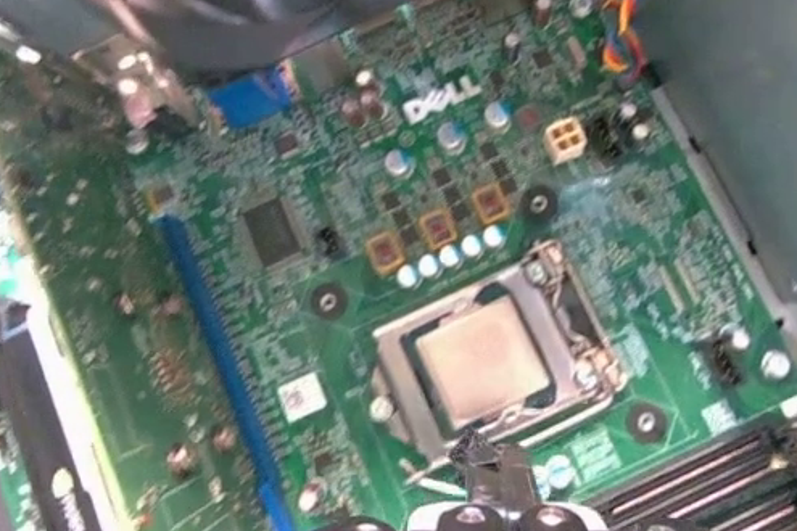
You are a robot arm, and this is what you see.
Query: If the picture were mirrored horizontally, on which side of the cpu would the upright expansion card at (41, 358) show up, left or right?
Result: Right.
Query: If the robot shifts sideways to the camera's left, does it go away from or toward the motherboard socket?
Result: Away from.
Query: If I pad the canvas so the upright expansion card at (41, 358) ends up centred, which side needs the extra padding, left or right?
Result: Left.
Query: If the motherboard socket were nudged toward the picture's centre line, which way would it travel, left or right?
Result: Left.
